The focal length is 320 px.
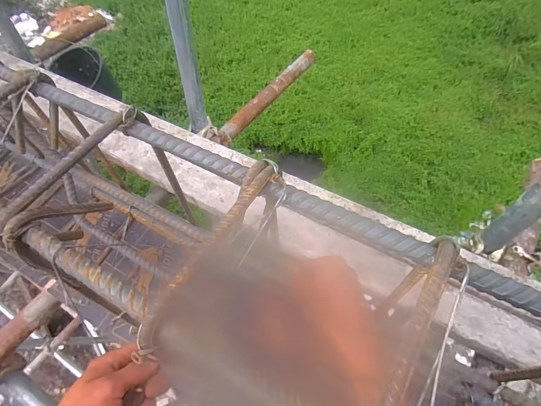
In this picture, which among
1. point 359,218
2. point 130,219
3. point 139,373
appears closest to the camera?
point 359,218

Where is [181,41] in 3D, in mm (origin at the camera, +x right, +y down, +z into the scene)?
(-193, -350, 688)

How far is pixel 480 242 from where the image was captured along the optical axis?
68.2 cm

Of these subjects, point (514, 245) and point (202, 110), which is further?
point (202, 110)

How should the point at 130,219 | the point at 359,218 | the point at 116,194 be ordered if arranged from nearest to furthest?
the point at 359,218 < the point at 116,194 < the point at 130,219

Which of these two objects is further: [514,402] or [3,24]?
[3,24]

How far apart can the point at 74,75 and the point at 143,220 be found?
47.67 inches

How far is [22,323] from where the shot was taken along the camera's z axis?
624 millimetres

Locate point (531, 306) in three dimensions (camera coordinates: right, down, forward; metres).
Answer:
(0.160, 0.063, 0.198)

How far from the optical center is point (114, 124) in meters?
0.29

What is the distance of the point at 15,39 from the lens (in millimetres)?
1024

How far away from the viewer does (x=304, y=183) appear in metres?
0.71

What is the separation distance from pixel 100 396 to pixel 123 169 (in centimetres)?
60.2

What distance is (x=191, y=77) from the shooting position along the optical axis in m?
0.76

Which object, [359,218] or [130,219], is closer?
[359,218]

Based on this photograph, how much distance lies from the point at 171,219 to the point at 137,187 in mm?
348

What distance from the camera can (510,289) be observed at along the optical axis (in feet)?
0.66

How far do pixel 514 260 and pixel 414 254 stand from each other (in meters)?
0.60

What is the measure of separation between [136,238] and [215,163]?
47.7cm

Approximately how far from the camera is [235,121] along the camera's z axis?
0.91 m

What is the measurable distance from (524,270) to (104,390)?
754 millimetres

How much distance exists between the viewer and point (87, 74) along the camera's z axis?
1440 mm

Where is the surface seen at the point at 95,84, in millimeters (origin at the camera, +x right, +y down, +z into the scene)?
(-669, -451, 1205)
